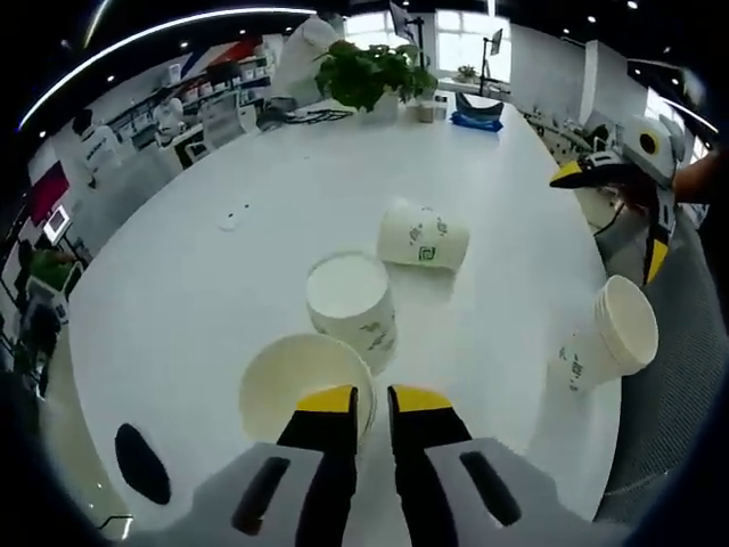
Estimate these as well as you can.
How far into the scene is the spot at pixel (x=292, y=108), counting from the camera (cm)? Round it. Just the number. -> 109
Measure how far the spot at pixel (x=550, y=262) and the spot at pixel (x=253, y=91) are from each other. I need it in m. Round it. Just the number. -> 5.88
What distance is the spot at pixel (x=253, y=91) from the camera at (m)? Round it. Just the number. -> 3.67
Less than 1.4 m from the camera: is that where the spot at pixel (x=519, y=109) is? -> No.
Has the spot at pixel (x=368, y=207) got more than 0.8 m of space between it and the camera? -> No.
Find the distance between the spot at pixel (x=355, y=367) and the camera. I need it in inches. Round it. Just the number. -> 5
